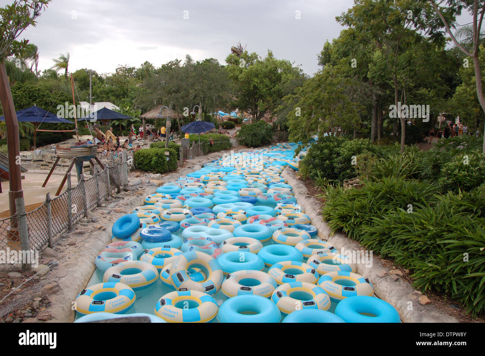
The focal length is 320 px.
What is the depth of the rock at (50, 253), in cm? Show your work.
Edge pixels: (42, 253), (57, 255)
True span: about 28.1 cm
Apparent span = sqrt((57 - 42)^2 + (255 - 253)^2) = 15 px
Distance from the camera = focal length * true span / apparent span = 320 * 28.1 / 15 = 599.5 cm
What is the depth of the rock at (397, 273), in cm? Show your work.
Edge pixels: (388, 271), (403, 274)
True span: about 26.3 cm
Apparent span = sqrt((403 - 388)^2 + (274 - 271)^2) = 15 px
Distance from the camera = focal length * true span / apparent span = 320 * 26.3 / 15 = 561.1 cm
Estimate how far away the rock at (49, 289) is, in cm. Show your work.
Edge pixels: (41, 292), (59, 285)
True span: about 28.5 cm
Apparent span = sqrt((59 - 41)^2 + (292 - 285)^2) = 19 px
Distance from the camera = focal length * true span / apparent span = 320 * 28.5 / 19 = 480.0 cm
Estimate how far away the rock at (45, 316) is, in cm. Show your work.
Edge pixels: (36, 317), (52, 315)
True span: about 20.8 cm
Apparent span = sqrt((52 - 36)^2 + (317 - 315)^2) = 16 px
Distance from the camera = focal length * true span / apparent span = 320 * 20.8 / 16 = 416.0 cm
